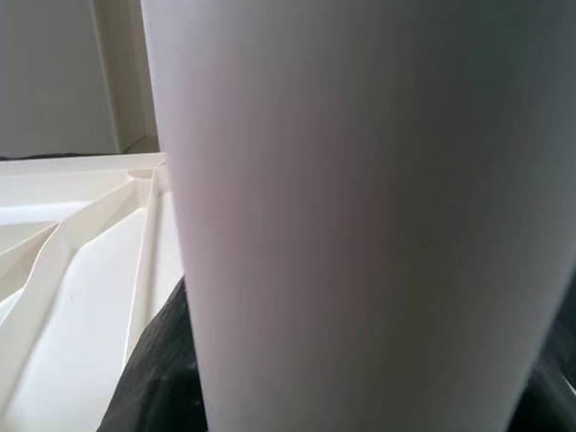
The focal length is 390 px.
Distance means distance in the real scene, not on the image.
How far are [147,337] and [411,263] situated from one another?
0.046m

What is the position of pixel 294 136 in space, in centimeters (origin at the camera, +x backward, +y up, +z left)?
(-4.5, 0.9, -0.1)

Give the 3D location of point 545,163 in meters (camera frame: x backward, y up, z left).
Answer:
(-0.047, 0.006, -0.031)

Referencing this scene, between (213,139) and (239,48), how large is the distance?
0.012 meters

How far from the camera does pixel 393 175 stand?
0.148ft

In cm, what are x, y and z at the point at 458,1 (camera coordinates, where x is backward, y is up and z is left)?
(-3.9, 2.2, -1.7)

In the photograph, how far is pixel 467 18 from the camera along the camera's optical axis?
40mm

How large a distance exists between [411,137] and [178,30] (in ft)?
0.101

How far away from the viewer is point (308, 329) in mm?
55

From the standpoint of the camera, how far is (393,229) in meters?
0.048

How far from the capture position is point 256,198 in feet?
0.163

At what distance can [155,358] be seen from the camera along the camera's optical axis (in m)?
0.062

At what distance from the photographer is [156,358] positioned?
62 mm

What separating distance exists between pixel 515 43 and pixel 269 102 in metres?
0.027

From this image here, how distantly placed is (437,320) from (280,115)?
3.5cm

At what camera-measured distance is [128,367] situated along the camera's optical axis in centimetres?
6.4

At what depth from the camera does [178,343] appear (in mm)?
64
